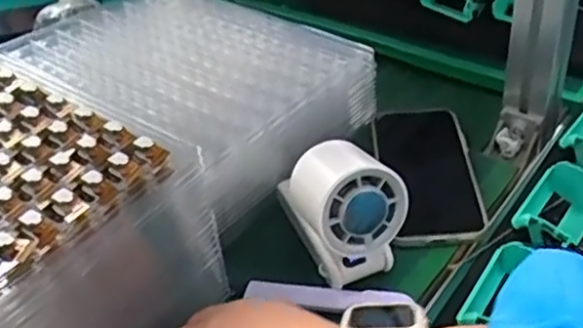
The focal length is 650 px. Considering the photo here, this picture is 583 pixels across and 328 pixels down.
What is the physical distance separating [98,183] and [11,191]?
0.04 metres

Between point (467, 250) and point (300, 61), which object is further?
point (300, 61)

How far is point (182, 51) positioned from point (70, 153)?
25.9 centimetres

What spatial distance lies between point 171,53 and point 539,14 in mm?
324

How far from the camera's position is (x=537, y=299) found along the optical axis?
290 millimetres

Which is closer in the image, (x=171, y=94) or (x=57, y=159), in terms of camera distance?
(x=57, y=159)

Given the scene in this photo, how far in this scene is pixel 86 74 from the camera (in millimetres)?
573

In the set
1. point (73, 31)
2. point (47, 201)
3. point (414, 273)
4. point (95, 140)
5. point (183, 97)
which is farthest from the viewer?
point (73, 31)

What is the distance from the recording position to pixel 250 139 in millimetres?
494

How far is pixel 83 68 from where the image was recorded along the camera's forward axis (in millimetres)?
584

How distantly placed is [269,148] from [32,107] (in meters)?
0.18

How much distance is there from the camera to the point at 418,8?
71.4 centimetres

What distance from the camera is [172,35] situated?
63.3 cm

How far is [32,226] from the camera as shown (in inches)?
12.70

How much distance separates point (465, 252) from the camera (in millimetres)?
471

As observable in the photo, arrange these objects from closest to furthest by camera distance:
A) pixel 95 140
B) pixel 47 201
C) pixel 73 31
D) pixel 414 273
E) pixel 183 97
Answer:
1. pixel 47 201
2. pixel 95 140
3. pixel 414 273
4. pixel 183 97
5. pixel 73 31

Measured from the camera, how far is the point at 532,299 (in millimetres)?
291

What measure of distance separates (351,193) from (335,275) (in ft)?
0.23

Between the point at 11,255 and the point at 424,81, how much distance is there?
1.512 ft

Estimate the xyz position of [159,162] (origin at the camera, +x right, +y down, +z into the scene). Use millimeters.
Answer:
(-73, -1, 366)

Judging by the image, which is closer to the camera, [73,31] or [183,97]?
[183,97]

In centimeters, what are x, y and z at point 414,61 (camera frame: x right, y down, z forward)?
(13.3, -11.1, 69.0)

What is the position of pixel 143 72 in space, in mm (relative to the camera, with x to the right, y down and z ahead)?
(-128, -80, 575)
